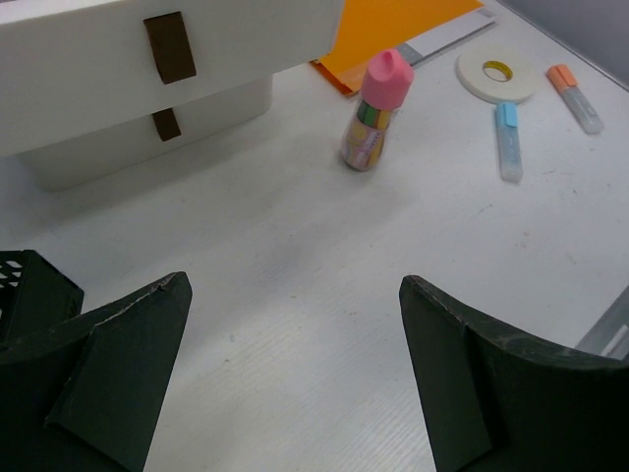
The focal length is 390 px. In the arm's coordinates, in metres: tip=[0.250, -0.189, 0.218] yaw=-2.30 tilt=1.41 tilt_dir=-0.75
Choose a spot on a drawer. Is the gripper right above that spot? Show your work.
Drawer: at (80, 74)
Where the gripper would land: (271, 380)
Error right in the image ≈ -0.117 m
Error up in the image ≈ 0.118 m
Image right, in the arm's axes = (cos(yaw), sin(yaw)) = (cos(-2.30), sin(-2.30)) = (-0.666, -0.746)
Image up, in the arm's axes = (-sin(yaw), cos(yaw)) = (0.746, -0.666)
Move = error right × image right + error up × image up = -0.117 × (-0.666, -0.746) + 0.118 × (0.746, -0.666) = (0.166, 0.009) m
Target = tip + move = (0.250, -0.189) + (0.166, 0.009) = (0.416, -0.180) m
Distance to move = √(0.166² + 0.009²) = 0.166 m
Lined up (within 0.02 m)? 0.166 ≥ 0.02, so no
